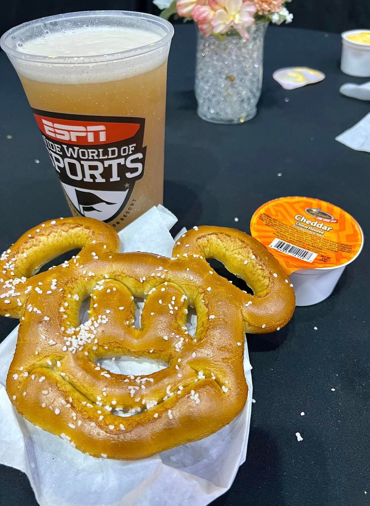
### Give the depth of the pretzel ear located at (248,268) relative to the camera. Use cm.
Approx. 31.8 cm.

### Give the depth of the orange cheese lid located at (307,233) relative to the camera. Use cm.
Approx. 35.9 cm.

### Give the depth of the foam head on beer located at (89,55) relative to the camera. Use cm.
Approx. 30.4 cm.

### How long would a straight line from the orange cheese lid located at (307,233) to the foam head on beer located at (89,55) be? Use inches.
Approx. 6.7 in.

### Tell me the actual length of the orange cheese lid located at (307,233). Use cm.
Approx. 7.3 cm.

